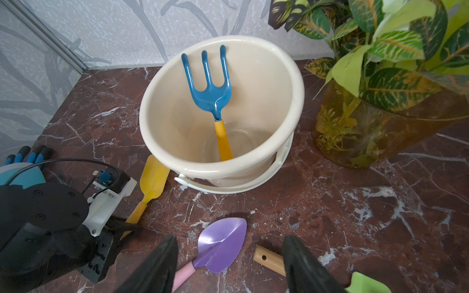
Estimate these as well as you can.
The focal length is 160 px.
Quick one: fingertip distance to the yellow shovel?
0.32 metres
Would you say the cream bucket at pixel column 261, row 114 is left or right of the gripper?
right
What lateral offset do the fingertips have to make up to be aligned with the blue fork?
0.03 metres to the left
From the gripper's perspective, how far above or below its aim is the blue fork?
0.03 metres up
